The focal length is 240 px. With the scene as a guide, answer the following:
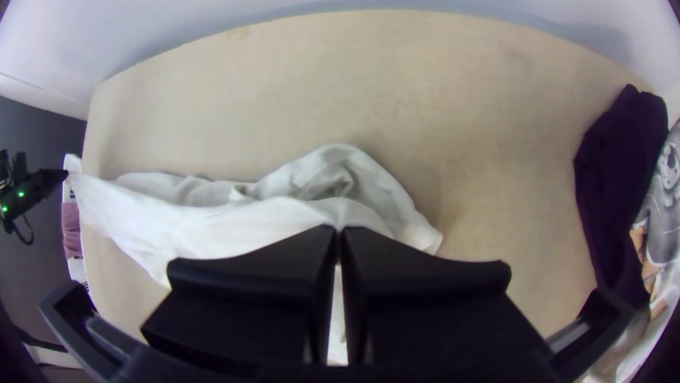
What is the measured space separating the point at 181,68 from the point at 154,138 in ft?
0.344

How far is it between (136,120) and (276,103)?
27.9 cm

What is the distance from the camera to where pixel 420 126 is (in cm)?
18.5

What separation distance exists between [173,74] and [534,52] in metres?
0.442

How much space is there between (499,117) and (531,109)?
0.038 m

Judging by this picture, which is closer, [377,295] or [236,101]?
[377,295]

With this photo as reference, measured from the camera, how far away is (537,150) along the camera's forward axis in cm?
15.7

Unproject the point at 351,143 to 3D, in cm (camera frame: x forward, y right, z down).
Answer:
(19.7, 0.9, -1.5)

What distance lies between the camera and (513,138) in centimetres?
16.5

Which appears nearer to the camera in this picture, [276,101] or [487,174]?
[487,174]

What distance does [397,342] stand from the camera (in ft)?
0.098

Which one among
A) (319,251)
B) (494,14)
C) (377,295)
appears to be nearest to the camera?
(377,295)

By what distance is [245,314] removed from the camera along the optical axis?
3.4 cm

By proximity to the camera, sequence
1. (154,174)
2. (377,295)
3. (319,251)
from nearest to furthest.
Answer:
(377,295)
(319,251)
(154,174)

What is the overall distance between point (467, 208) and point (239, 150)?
0.210m

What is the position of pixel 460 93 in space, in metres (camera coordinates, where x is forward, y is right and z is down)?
(0.180, 0.099, -0.057)

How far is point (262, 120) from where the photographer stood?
8.68 inches

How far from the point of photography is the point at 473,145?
17.3cm

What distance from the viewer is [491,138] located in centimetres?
17.0

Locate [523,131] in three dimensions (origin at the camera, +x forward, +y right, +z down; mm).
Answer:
(162, 155, -26)

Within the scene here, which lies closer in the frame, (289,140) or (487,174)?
(487,174)

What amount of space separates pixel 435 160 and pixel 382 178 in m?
0.048

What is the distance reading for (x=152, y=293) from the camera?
0.247m
